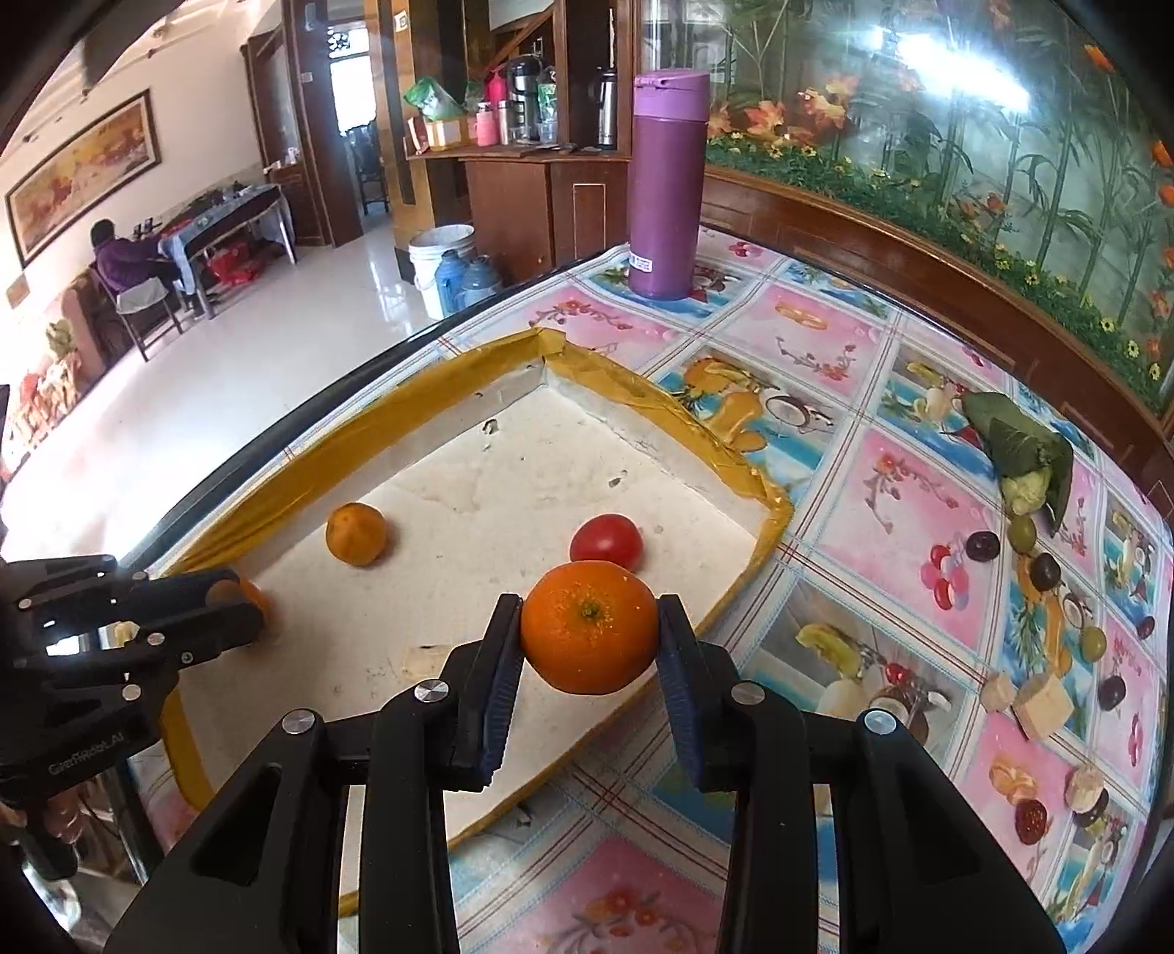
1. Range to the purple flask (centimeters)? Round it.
roughly 31 cm
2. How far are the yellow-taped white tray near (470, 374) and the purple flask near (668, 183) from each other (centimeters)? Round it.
roughly 24 cm
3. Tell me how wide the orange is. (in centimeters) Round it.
roughly 3 cm
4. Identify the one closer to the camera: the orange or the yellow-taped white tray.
the orange
